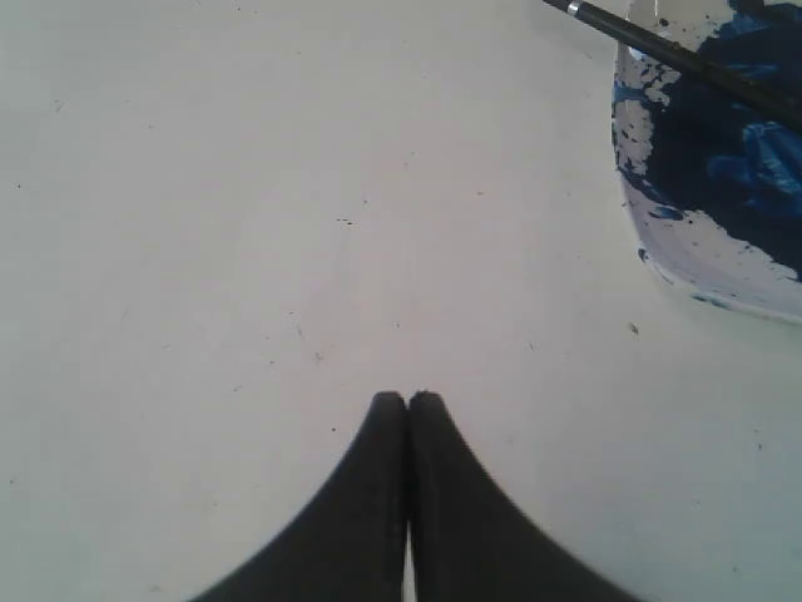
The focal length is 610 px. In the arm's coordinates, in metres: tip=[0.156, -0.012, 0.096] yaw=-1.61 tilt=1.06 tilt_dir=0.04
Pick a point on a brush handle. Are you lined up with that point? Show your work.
Brush handle: at (772, 103)
Going straight down, the gripper lands at: (448, 581)
Error right in the picture ~ 0.163 m
Error up in the picture ~ 0.195 m
Picture right, in the arm's axes = (cos(yaw), sin(yaw)) = (cos(-1.61), sin(-1.61)) = (-0.039, -0.999)
Picture up, in the arm's axes = (-sin(yaw), cos(yaw)) = (0.999, -0.039)
Move = error right * picture right + error up * picture up = 0.163 * (-0.039, -0.999) + 0.195 * (0.999, -0.039) = (0.188, -0.170) m
Target = tip + move = (0.156, -0.012) + (0.188, -0.170) = (0.344, -0.182) m
Distance to move = sqrt(0.188**2 + (-0.170)**2) = 0.253 m
Lined up (within 0.02 m)? 0.253 >= 0.02, so no
